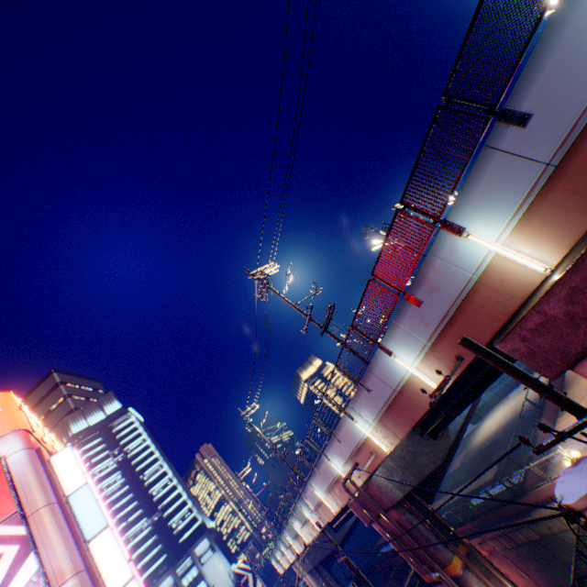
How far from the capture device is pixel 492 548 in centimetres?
2259

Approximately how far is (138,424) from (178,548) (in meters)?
28.3

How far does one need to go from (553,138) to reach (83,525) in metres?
29.0

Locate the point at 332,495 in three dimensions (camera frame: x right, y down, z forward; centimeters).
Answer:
(252, 1306, 1895)

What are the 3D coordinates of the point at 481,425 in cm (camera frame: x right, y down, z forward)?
(2611, 1823, 4066)

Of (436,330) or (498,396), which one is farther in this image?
(498,396)

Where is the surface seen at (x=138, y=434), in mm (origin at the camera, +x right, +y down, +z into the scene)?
(-37452, 34118, 71125)

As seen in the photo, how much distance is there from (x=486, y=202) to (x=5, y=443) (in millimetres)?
30414

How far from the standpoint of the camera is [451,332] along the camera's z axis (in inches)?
346

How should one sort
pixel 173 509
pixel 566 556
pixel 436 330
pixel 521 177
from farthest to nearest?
pixel 173 509
pixel 566 556
pixel 436 330
pixel 521 177

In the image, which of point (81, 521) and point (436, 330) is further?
point (81, 521)

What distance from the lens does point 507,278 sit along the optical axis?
7.20m

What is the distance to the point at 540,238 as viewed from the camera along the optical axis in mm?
6461

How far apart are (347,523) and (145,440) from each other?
58202mm

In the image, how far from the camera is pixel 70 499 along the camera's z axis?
19.8m

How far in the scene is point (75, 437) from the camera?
6869 cm

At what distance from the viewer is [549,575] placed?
2005cm

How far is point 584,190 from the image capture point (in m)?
5.70

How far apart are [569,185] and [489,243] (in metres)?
1.75

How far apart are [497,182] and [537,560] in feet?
91.4

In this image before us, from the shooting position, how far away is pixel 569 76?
5.24 meters

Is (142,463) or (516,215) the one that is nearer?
(516,215)

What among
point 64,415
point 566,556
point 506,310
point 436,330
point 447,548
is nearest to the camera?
point 506,310
